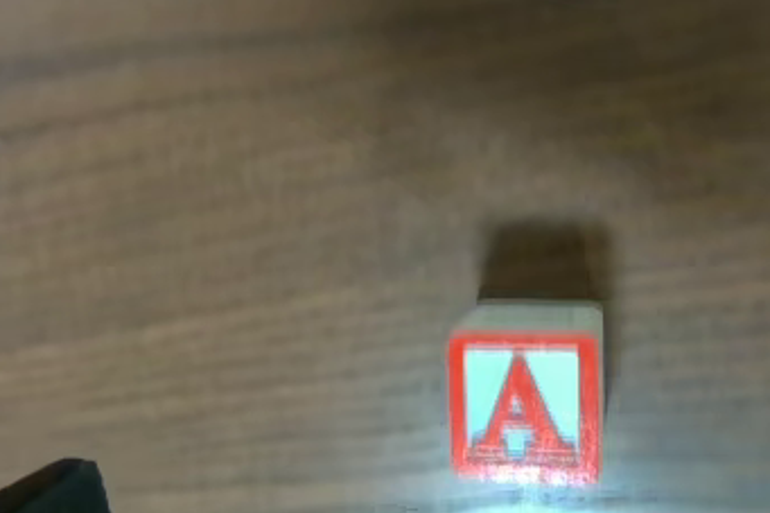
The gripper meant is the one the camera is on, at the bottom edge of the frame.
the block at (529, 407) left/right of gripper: right
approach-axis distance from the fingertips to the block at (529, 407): 4 centimetres
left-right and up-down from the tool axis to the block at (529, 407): right by 2 centimetres / down by 2 centimetres
